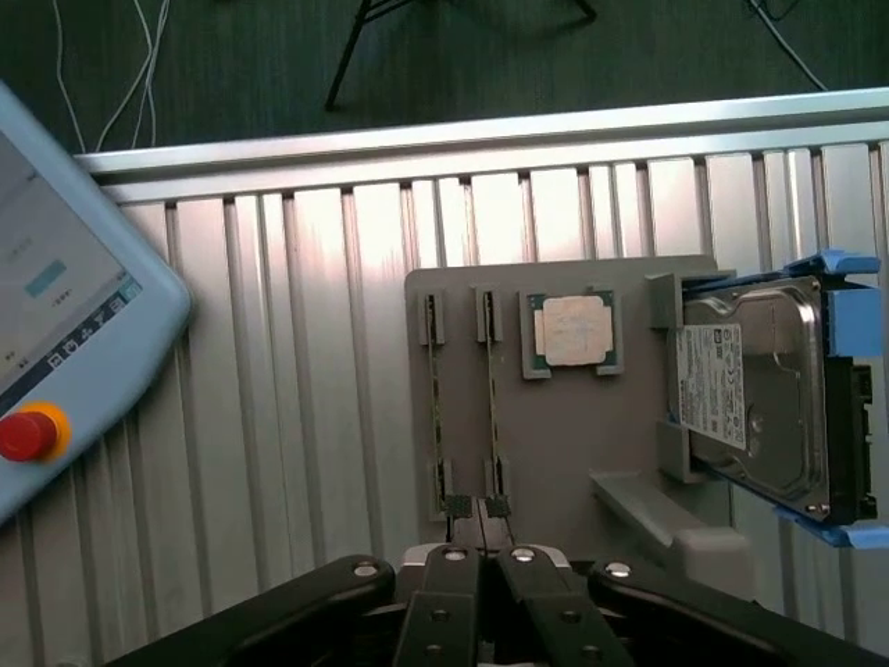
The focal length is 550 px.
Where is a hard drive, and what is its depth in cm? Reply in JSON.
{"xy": [773, 385], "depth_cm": 24.0}
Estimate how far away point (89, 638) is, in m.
0.371
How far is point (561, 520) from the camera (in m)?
0.359
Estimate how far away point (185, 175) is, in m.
0.370
